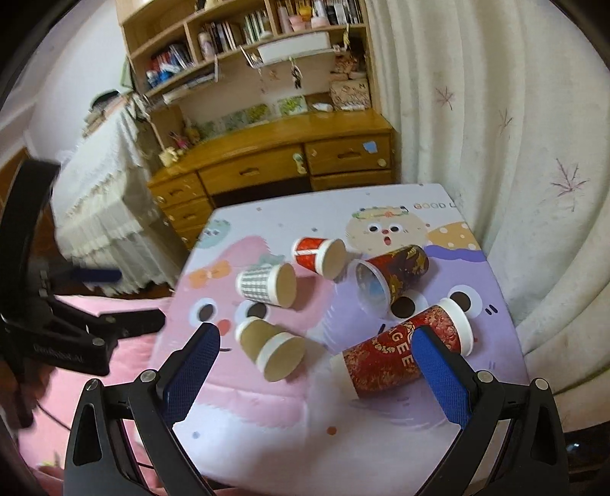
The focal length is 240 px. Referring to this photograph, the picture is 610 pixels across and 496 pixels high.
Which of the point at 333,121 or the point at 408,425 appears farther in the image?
the point at 333,121

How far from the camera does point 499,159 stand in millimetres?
312

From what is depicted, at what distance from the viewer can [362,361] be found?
0.853ft

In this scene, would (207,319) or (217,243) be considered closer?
(207,319)

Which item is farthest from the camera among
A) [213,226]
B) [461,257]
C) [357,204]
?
[213,226]

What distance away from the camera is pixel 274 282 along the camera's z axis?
37.0cm

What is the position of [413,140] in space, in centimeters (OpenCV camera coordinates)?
(31.9, -39.2, 63.4)

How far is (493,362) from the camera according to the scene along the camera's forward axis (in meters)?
0.264

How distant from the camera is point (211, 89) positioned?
104.2cm

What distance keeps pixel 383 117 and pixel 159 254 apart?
1.427 metres

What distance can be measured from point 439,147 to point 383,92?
1.643 ft

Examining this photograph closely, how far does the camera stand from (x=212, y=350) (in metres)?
0.103

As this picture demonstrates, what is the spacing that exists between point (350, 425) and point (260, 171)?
0.952m

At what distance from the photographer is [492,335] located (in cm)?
29.2

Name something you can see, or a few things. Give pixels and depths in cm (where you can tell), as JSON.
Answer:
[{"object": "clear lid", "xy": [372, 287]}, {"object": "cartoon-print table", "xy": [267, 420], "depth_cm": 28.5}, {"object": "white curtain", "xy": [515, 134]}, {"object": "tall red cup", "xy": [404, 349], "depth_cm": 25.2}, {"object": "small red cup", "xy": [318, 255], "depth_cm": 40.0}, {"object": "brown cup", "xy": [272, 350], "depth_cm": 29.2}]

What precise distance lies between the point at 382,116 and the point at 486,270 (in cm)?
87.1

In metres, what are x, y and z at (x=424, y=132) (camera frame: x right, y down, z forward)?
(0.292, -0.345, 0.502)

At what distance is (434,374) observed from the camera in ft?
0.278
